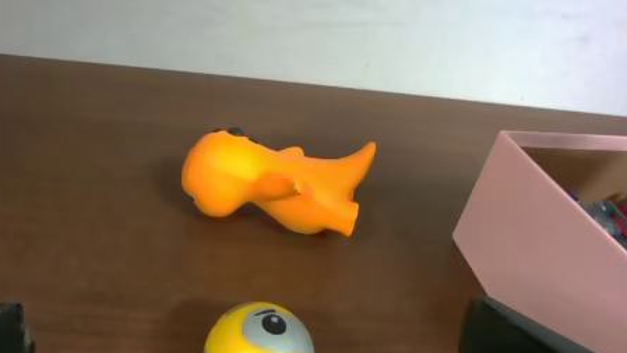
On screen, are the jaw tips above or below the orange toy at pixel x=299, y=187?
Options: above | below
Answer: below
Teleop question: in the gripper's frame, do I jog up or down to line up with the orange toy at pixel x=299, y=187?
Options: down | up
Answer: down
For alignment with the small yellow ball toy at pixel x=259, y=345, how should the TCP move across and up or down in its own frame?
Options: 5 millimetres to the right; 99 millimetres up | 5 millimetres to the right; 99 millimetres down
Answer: 5 millimetres to the right; 99 millimetres down
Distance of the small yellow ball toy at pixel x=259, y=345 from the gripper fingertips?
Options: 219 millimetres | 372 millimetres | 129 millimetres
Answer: 129 millimetres
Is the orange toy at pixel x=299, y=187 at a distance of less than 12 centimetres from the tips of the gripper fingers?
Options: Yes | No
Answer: No
